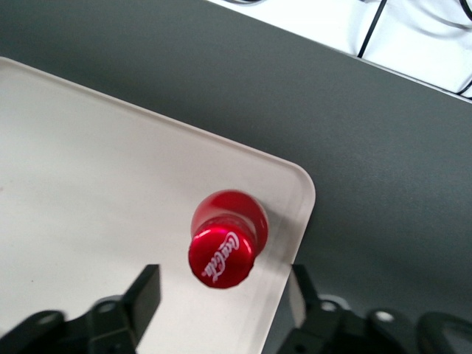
Ignoring sideways offset, the pale tray at pixel (88, 162) is ahead of the fingertips along the tool axis by 15 centimeters.
Measured at the fingertips, my distance to the coke bottle at pixel (221, 254) is 5 centimeters.
Seen from the wrist camera, the pale tray at pixel (88, 162) sits off the gripper axis vertically, at 5 centimeters up.
Relative to the gripper, the pale tray at pixel (88, 162) is on the left.
